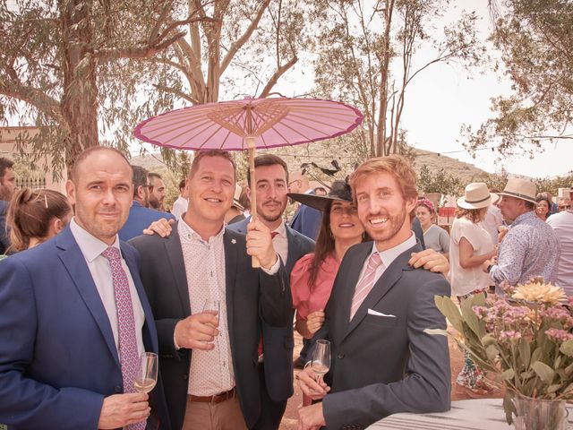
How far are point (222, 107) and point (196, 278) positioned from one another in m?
1.00

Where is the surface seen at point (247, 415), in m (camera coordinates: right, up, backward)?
(-0.22, -1.15, -2.88)

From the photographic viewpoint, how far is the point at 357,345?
7.54ft

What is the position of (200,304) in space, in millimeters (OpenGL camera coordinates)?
(-505, -521, -2932)

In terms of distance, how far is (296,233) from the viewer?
4.30m

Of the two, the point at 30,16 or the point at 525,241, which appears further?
the point at 30,16

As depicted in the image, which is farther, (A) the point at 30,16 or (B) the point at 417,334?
(A) the point at 30,16

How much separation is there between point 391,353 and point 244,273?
1.11 m

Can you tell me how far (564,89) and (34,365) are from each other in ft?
74.2

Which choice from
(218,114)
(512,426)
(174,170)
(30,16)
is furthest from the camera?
(174,170)

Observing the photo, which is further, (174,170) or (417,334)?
(174,170)

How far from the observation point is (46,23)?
26.0ft

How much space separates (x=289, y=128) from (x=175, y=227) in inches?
40.1

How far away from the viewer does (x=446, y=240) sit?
7984 millimetres

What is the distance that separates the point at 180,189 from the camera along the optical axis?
9.79m

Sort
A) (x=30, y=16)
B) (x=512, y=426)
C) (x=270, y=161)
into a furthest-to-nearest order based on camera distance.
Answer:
(x=30, y=16) > (x=270, y=161) > (x=512, y=426)

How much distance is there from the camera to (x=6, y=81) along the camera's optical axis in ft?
25.7

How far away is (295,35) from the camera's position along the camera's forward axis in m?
18.3

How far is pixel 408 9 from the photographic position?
20.5 metres

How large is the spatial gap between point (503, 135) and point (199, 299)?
79.8ft

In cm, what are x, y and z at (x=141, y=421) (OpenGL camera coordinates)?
(-68, -97, -235)

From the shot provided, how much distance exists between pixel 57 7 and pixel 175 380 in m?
7.61

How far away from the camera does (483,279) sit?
6.34 m
